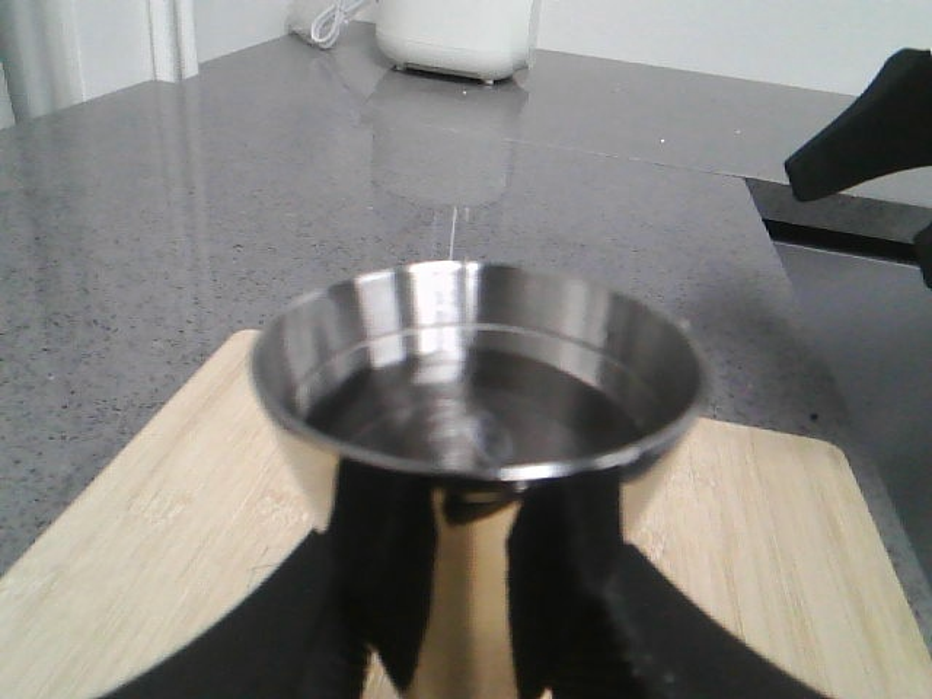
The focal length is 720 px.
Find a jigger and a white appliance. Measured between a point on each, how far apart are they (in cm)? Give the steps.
Jigger: at (474, 439), depth ≈ 9.1 cm
White appliance: at (455, 32), depth ≈ 90.4 cm
Difference in the image plane ≈ 37.6 cm
Depth difference = 90.4 − 9.1 = 81.3 cm
Total distance = √(difference in the image plane² + depth difference²) = √(37.6² + 81.3²) = 89.6 cm
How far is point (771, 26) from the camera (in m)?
1.20
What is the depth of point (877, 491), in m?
0.32
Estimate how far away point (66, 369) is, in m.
0.32
